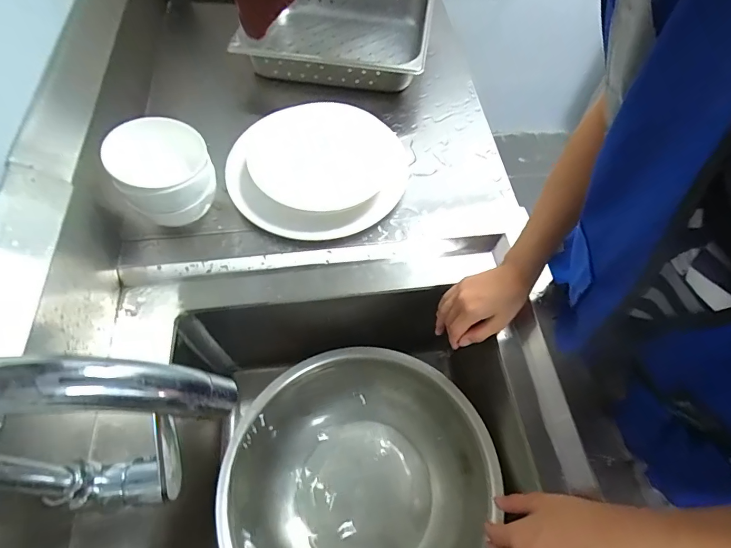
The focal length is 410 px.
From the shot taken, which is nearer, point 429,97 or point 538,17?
point 429,97

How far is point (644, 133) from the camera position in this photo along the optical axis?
0.719 feet

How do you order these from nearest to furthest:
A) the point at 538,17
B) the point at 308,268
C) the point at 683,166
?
the point at 683,166 → the point at 308,268 → the point at 538,17

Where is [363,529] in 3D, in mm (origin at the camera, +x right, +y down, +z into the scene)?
(-2, 364, 587)

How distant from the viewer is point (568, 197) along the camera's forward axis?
44.1 cm

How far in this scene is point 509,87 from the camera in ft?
5.44

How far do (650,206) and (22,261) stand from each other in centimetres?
60.9

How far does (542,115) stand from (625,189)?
1.86 m

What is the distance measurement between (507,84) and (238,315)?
1.54 m

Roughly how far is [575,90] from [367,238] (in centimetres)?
173.7

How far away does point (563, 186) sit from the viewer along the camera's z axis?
0.44 metres

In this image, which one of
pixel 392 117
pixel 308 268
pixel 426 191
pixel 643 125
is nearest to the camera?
pixel 643 125

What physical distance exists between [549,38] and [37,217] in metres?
1.76

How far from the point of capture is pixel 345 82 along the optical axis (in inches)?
28.15

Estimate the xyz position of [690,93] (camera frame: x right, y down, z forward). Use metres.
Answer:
(0.152, -0.084, 0.192)

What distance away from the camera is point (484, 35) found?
1402 mm

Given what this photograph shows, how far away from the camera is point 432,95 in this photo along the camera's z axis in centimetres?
74.3

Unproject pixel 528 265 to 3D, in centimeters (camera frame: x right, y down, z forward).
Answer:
(18.8, -0.9, 47.5)

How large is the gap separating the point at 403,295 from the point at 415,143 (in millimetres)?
259

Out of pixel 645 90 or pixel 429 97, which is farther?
pixel 429 97

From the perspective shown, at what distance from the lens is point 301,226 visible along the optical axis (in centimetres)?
54.8

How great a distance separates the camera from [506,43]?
4.887 ft

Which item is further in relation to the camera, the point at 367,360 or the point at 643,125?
the point at 367,360
